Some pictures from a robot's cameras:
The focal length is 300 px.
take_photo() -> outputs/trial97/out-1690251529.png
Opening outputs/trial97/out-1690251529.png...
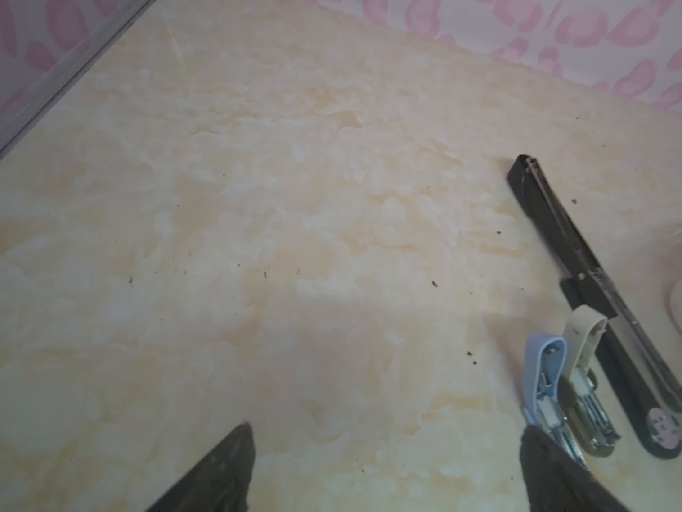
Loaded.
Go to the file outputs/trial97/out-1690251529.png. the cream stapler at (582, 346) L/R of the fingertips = Right.
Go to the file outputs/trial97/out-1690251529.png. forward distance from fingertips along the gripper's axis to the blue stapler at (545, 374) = 11 cm.
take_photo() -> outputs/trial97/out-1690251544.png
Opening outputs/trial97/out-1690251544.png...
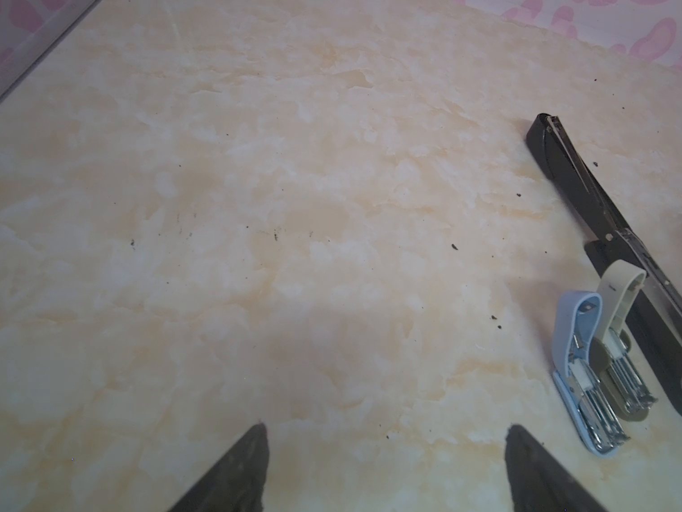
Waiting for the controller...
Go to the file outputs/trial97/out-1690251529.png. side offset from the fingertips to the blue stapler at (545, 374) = Right 12 cm.
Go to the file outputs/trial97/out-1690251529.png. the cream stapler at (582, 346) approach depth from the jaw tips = 11 cm.
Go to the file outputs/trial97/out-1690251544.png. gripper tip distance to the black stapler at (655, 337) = 27 cm.
